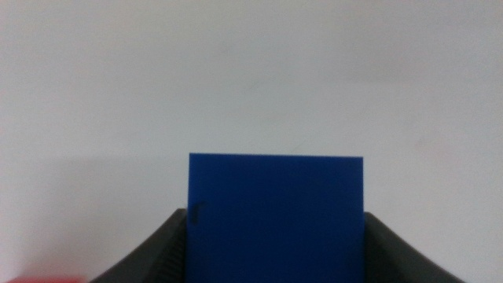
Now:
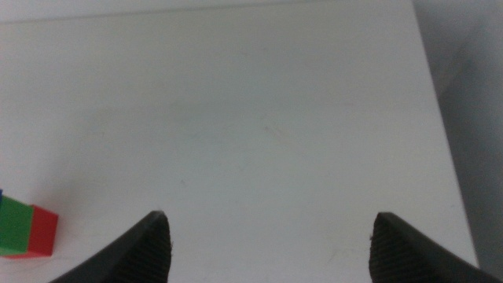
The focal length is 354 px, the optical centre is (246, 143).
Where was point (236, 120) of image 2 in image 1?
[362, 117]
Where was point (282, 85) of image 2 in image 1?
[436, 53]
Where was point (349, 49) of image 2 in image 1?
out of view
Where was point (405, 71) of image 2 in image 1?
out of view
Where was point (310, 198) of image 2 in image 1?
[489, 262]
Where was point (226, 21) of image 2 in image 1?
out of view
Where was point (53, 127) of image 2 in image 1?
[35, 115]
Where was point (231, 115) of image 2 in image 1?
[352, 107]
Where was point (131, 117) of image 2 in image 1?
[177, 102]
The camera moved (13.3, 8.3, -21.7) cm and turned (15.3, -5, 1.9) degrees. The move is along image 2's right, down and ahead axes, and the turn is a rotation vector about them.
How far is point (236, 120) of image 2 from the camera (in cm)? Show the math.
Same point in image 1: (362, 117)
Lens distortion: small
Without the rotation = (362, 117) rotated by (-15.3, 5, -1.9) degrees = (400, 209)
Parallax in x = 400 − 236 = 164 px
Pixels from centre = 400 − 246 = 154 px
Depth = (focal length × move right − pixels from centre × move ahead) / parallax = (354 × 13.3 − 154 × (-21.7)) / 164 = (4708.2 − (-3341.8)) / 164 = 8050 / 164 = 49.1 cm
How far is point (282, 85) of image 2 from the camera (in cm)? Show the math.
Same point in image 1: (436, 53)
Lens distortion: small
Without the rotation = (436, 53) rotated by (-15.3, 5, -1.9) degrees = (469, 141)
Parallax in x = 469 − 282 = 187 px
Pixels from centre = 469 − 246 = 223 px
Depth = (focal length × move right − pixels from centre × move ahead) / parallax = (354 × 13.3 − 223 × (-21.7)) / 187 = (4708.2 − (-4839.1)) / 187 = 9547.3 / 187 = 51.1 cm
